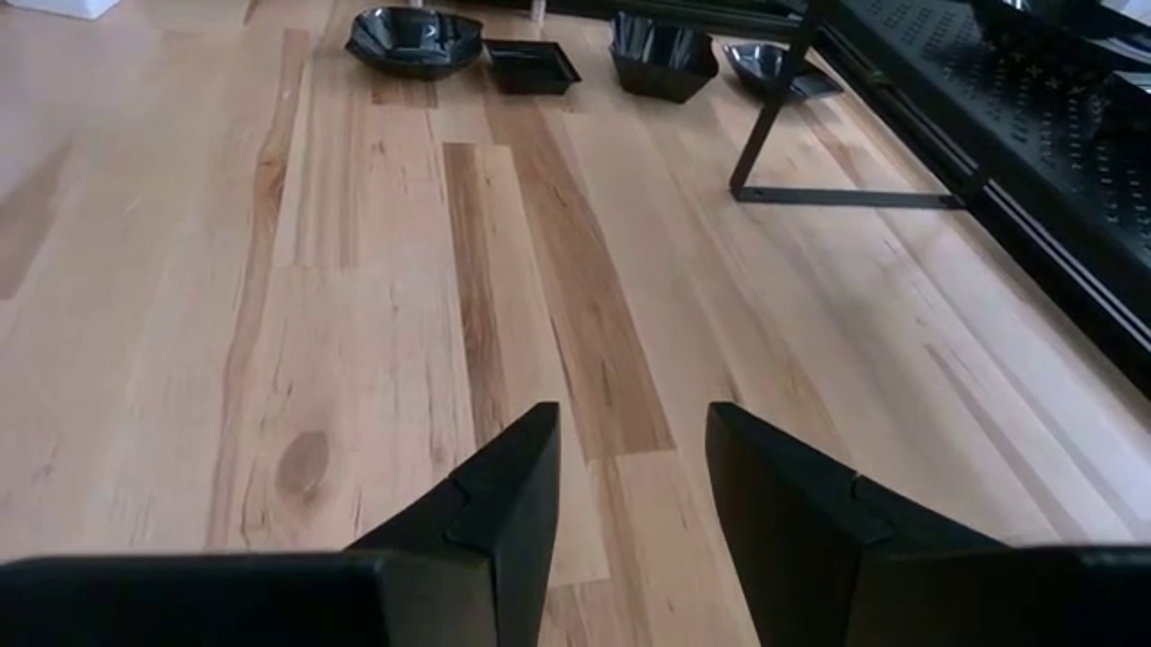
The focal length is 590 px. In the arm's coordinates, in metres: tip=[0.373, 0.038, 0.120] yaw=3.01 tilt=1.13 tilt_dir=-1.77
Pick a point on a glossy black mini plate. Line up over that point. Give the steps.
Glossy black mini plate: at (533, 70)
Going straight down, the gripper lands at: (563, 645)
Error right in the image ≈ -0.043 m
Error up in the image ≈ 0.383 m
Image right, in the arm's axes = (cos(yaw), sin(yaw)) = (cos(3.01), sin(3.01)) = (-0.991, 0.131)
Image up, in the arm's axes = (-sin(yaw), cos(yaw)) = (-0.131, -0.991)
Move = error right * image right + error up * image up = -0.043 * (-0.991, 0.131) + 0.383 * (-0.131, -0.991) = (-0.008, -0.385) m
Goal = tip + move = (0.373, 0.038) + (-0.008, -0.385) = (0.365, -0.347) m
Length of the move = sqrt((-0.008)^2 + (-0.385)^2) = 0.385 m
Lined up before the move (within 0.02 m)? 0.385 >= 0.02, so no
